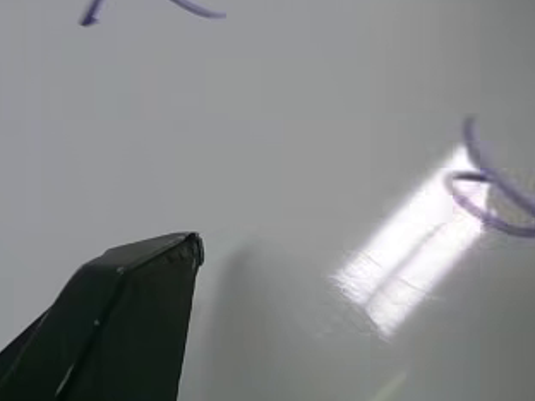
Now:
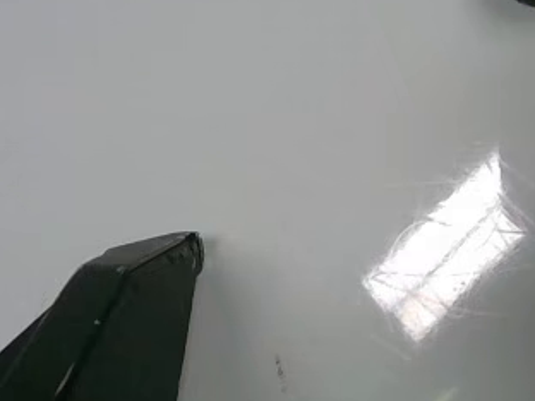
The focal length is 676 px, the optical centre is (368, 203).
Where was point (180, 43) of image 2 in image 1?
[65, 54]
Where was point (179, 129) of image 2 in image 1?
[60, 132]
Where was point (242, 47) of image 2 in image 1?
[122, 56]
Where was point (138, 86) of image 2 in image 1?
[24, 94]
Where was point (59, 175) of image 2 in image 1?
out of view
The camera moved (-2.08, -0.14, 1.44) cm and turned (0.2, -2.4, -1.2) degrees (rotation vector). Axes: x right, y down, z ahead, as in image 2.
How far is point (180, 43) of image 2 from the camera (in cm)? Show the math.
Match in image 1: (65, 54)
Lens distortion: small
Corrected for the turn = (65, 54) rotated by (-0.2, 2.4, 1.2) degrees = (102, 53)
Parallax in x = 102 - 180 = -78 px
Pixels from centre = 102 - 368 = -266 px
Depth = (focal length · move right - pixels from centre · move ahead) / parallax = (676 · (-2.08) - (-266) · 1.44) / (-78) = (-1406.08 - (-383.04)) / (-78) = -1023.04 / (-78) = 13.1 cm
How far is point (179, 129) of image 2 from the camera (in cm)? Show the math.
Match in image 1: (60, 132)
Lens distortion: small
Corrected for the turn = (60, 132) rotated by (-0.2, 2.4, 1.2) degrees = (95, 130)
Parallax in x = 95 - 179 = -84 px
Pixels from centre = 95 - 368 = -273 px
Depth = (focal length · move right - pixels from centre · move ahead) / parallax = (676 · (-2.08) - (-273) · 1.44) / (-84) = (-1406.08 - (-393.12)) / (-84) = -1012.96 / (-84) = 12.1 cm
